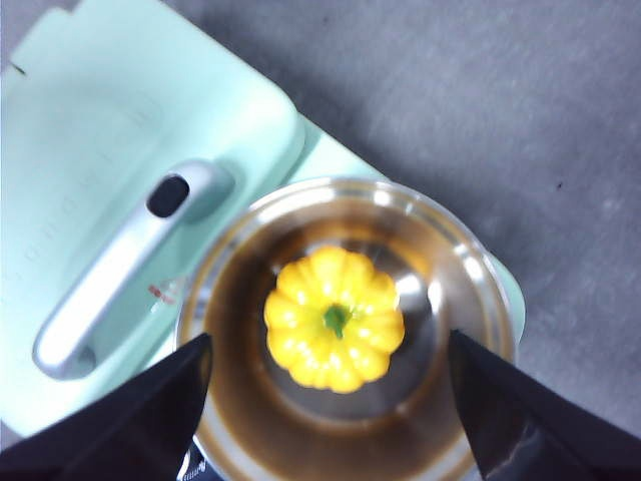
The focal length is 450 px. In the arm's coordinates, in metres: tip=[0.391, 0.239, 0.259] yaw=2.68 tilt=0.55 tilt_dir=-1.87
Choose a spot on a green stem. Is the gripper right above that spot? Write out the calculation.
Green stem: at (337, 316)
Spot straight below the gripper: (349, 333)
Gap right in the picture: about -0.006 m
Gap up in the picture: about 0.009 m
Picture right, in the arm's axes = (cos(yaw), sin(yaw)) = (cos(2.68), sin(2.68)) = (-0.895, 0.445)
Picture up, in the arm's axes = (-sin(yaw), cos(yaw)) = (-0.445, -0.895)
Move = gap right * picture right + gap up * picture up = -0.006 * (-0.895, 0.445) + 0.009 * (-0.445, -0.895) = (0.001, -0.011) m
New position = tip + move = (0.391, 0.239) + (0.001, -0.011) = (0.392, 0.228) m
Length of the move = sqrt(0.001^2 + (-0.011)^2) = 0.011 m
Lined up (within 0.02 m)? 0.011 < 0.02, so yes
